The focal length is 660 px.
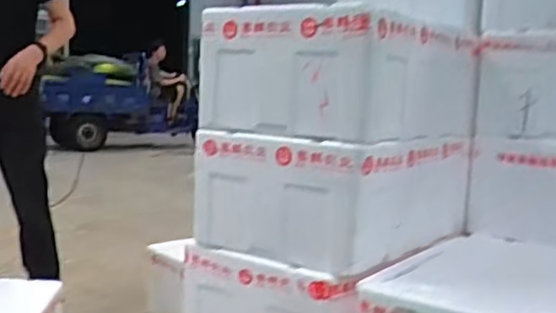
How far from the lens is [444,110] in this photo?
161.0 cm

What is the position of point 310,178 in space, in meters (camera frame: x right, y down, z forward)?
(0.064, 0.044, 1.319)

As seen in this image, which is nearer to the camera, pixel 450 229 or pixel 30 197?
pixel 450 229

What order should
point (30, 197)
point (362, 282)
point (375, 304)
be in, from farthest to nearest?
point (30, 197) → point (362, 282) → point (375, 304)

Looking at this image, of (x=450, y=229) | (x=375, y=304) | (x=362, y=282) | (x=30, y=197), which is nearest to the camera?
(x=375, y=304)

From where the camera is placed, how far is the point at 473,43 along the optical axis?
5.787 ft

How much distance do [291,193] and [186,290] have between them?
385 mm

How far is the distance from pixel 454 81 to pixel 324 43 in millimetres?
514

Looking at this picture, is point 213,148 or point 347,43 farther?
point 213,148

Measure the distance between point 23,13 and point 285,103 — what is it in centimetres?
128.6

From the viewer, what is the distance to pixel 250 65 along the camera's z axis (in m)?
1.403

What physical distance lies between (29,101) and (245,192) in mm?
1189

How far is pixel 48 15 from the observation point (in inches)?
89.59

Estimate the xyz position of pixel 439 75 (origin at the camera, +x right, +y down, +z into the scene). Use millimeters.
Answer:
(388, -195, 1582)

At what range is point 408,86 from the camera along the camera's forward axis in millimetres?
1436

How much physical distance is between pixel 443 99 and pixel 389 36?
373mm

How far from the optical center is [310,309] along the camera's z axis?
1.322m

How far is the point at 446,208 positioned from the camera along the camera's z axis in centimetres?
173.7

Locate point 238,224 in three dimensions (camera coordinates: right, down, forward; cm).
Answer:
(-8.7, 14.9, 143.6)

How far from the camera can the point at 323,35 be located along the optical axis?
1.297 m

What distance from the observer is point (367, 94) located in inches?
49.54

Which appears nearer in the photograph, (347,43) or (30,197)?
(347,43)

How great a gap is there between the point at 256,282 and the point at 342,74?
1.576 ft
